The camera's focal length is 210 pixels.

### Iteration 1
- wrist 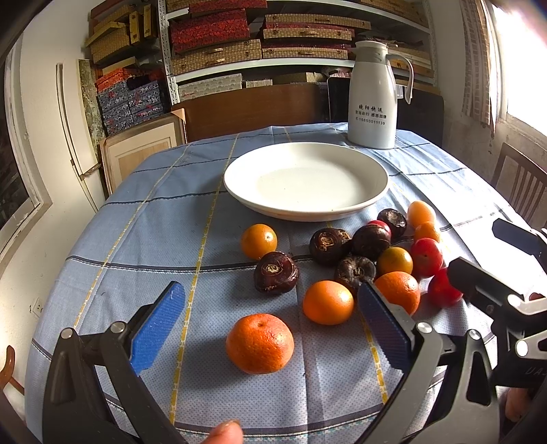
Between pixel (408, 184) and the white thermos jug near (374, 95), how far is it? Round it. 25 cm
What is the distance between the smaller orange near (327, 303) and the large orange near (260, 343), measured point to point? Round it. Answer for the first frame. 6 cm
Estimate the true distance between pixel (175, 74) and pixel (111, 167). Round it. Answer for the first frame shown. 73 cm

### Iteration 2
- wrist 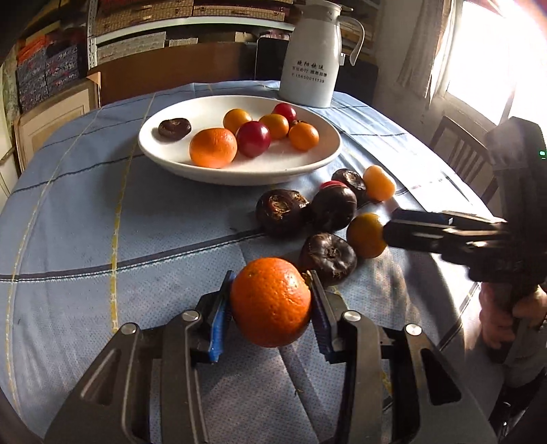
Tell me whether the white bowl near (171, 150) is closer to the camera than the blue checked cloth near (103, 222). no
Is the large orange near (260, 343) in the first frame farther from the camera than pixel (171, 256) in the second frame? no

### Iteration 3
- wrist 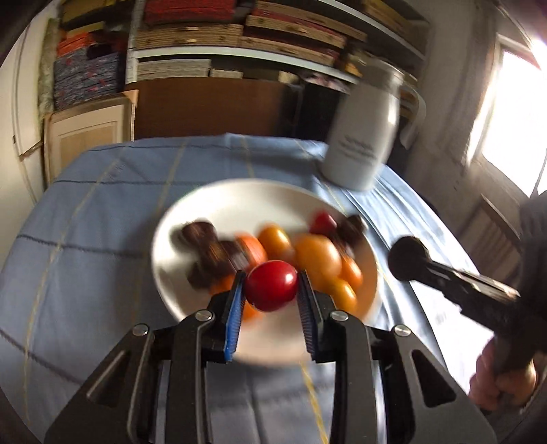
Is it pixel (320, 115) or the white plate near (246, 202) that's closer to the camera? the white plate near (246, 202)
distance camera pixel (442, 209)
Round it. 112 cm
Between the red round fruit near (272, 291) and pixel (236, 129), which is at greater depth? pixel (236, 129)
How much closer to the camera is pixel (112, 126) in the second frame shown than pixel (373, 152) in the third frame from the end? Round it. 16 cm
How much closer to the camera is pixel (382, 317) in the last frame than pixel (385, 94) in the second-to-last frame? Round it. 99 cm
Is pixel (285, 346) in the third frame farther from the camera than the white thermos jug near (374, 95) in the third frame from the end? no
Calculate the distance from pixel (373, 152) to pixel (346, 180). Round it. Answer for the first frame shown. 20 cm
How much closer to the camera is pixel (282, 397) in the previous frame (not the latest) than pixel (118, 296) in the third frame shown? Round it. 8 cm
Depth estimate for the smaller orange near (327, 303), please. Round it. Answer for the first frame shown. 14 cm
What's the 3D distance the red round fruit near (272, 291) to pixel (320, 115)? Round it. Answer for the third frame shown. 114 cm
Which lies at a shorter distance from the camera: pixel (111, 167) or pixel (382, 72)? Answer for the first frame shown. pixel (382, 72)
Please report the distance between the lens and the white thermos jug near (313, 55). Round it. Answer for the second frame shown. 35 cm
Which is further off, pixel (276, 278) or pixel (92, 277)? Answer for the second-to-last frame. pixel (92, 277)
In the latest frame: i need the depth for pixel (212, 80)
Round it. 85 cm
